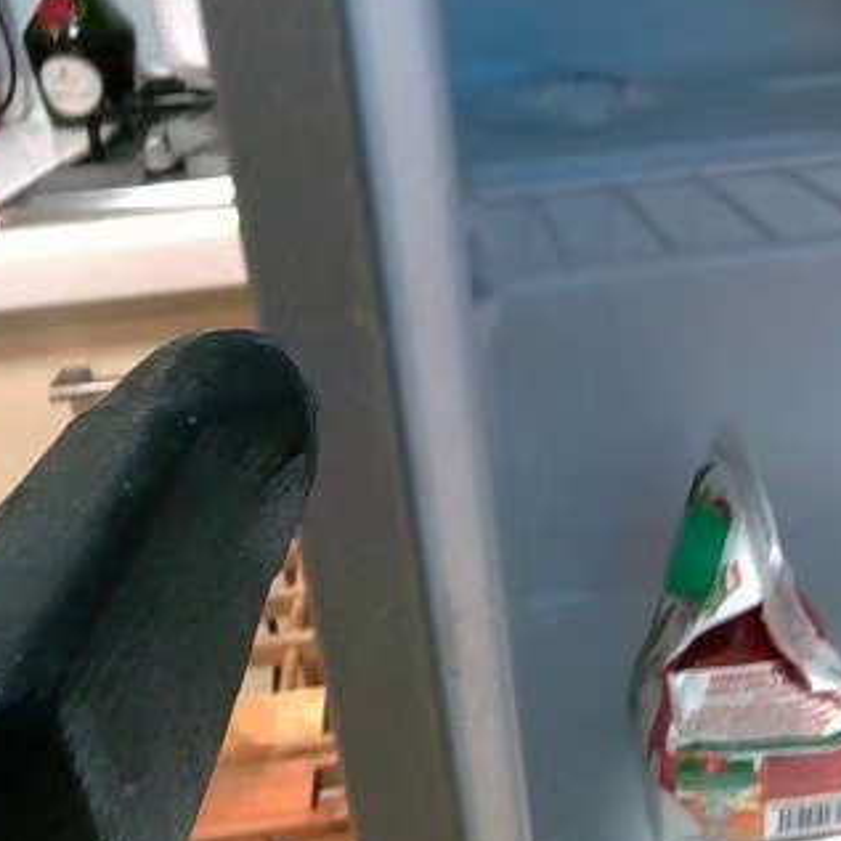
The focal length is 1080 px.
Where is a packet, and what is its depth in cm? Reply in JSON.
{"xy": [754, 722], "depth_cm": 31.1}
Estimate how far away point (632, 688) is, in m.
0.347
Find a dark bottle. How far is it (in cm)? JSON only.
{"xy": [83, 43], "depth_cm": 85.9}
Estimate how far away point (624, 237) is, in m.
0.337
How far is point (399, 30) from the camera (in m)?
0.168
